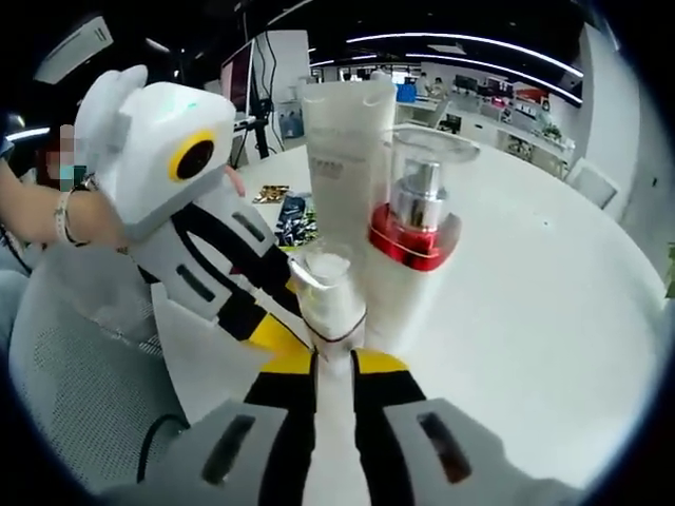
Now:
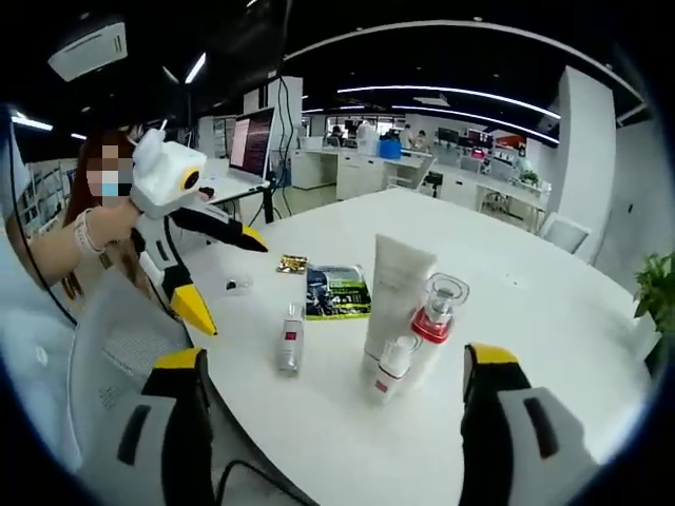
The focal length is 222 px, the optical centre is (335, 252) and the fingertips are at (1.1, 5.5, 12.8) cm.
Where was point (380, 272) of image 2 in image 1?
[313, 143]
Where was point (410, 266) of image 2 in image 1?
[357, 120]
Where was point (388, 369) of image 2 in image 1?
[317, 327]
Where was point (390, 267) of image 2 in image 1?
[325, 129]
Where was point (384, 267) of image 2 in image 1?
[316, 131]
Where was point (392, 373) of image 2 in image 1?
[324, 334]
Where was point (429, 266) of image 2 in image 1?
[388, 111]
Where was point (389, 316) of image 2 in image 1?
[330, 224]
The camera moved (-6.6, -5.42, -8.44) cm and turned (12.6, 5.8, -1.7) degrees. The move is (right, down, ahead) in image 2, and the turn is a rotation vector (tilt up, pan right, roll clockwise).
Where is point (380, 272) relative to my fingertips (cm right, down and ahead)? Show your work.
Same point in image 1: (313, 143)
Lens distortion: small
Corrected for the turn = (313, 143) rotated by (-12.6, -5.8, 1.7) degrees = (295, 197)
Shift in x = 295 - 380 = -85 px
Pixels from centre = 295 - 335 = -40 px
Depth = (focal length * move right - pixels from centre * move ahead) / shift = (222 * (-6.6) - (-40) * (-8.44)) / (-85) = (-1465.2 - 337.6) / (-85) = -1802.8 / (-85) = 21.2 cm
Right of the camera = (x - centre x) * depth / focal length = (380 - 335) * 21.2 / 222 = 4.3 cm
Down from the camera = (y - centre y) * depth / focal length = (272 - 252) * 21.2 / 222 = 1.9 cm
Offset = (right, down, depth) - fingertips = (4.3, 1.9, 21.2) - (1.1, 5.5, 12.8) = (3.2, -3.6, 8.4) cm
Would closing now pinch that exact spot? no
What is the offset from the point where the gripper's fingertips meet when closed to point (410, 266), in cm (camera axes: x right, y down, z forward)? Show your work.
Same point in image 1: (357, 120)
Lens distortion: too large to triangulate
Depth ~ 18.6 cm
Right of the camera ~ 6.6 cm
Down from the camera ~ 1.2 cm
Offset = (right, down, depth) - fingertips = (6.6, 1.2, 18.6) - (1.1, 5.5, 12.8) = (5.5, -4.3, 5.8) cm
Would closing now pinch that exact spot? no
